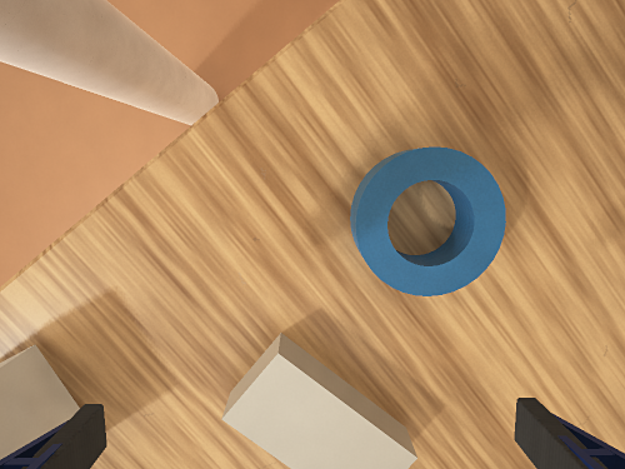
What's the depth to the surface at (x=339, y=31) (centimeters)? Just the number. 15.6
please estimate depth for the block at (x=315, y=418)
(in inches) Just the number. 6.4
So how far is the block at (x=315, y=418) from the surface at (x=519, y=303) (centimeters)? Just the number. 9.9
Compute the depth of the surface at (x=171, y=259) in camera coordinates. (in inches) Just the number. 6.7
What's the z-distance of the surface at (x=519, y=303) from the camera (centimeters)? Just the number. 17.6
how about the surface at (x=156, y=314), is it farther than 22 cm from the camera No.
